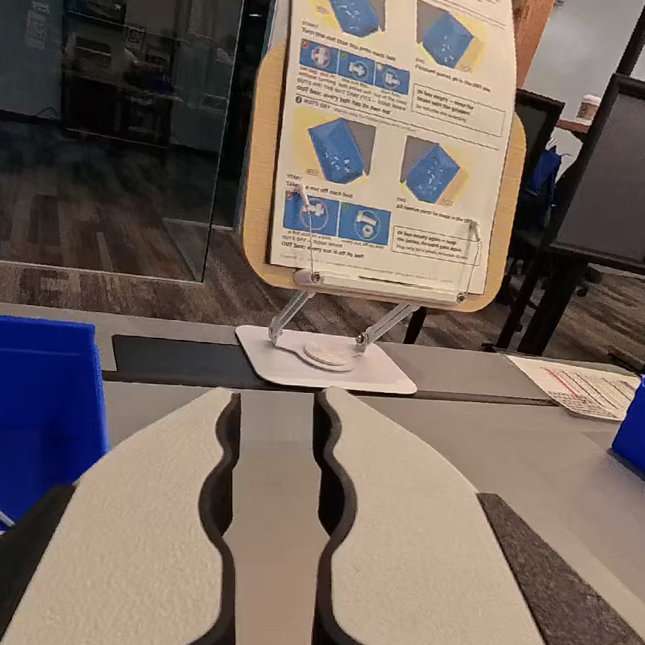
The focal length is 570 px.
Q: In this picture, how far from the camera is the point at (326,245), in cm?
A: Around 63.5 cm.
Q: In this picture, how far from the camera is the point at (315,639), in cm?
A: Around 7.2 cm.
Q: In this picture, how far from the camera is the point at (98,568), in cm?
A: Around 7.2 cm.
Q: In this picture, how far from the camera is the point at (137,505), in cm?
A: Around 8.5 cm.
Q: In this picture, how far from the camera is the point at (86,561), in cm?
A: Around 7.3 cm.
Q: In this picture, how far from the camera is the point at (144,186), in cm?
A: Around 511.9 cm.
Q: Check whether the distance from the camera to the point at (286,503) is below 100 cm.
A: yes
